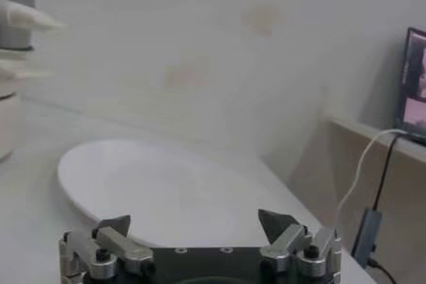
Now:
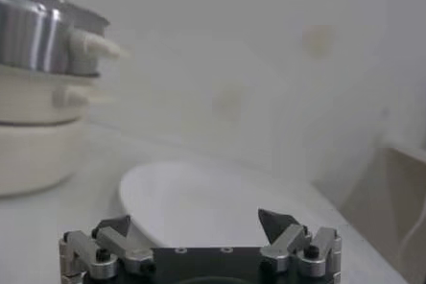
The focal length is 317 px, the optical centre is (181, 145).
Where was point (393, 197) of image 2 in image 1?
[333, 166]
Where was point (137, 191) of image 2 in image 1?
[80, 169]
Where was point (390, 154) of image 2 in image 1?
[331, 127]
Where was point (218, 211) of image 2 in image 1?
[164, 186]
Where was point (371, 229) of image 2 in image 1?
[314, 197]
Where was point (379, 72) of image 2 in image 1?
[319, 49]
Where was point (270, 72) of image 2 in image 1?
[217, 48]
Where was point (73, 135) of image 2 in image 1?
[7, 113]
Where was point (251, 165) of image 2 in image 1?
[202, 141]
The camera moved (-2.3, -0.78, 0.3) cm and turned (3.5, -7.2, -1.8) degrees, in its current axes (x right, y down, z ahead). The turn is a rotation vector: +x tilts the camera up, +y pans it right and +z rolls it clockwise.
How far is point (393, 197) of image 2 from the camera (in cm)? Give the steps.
In image 1: (333, 166)
Lens distortion: small
With the camera's turn undone = (333, 166) rotated by (-3.5, 7.2, 1.8) degrees = (386, 194)
Shift in x = 386 - 393 = -7 px, too small to triangulate
Depth by eye ≈ 78.3 cm
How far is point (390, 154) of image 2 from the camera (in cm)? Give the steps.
In image 1: (331, 127)
Lens distortion: small
With the camera's turn undone = (331, 127) rotated by (-3.5, 7.2, 1.8) degrees = (383, 152)
Shift in x = 383 - 390 = -7 px, too small to triangulate
Depth by eye ≈ 76.5 cm
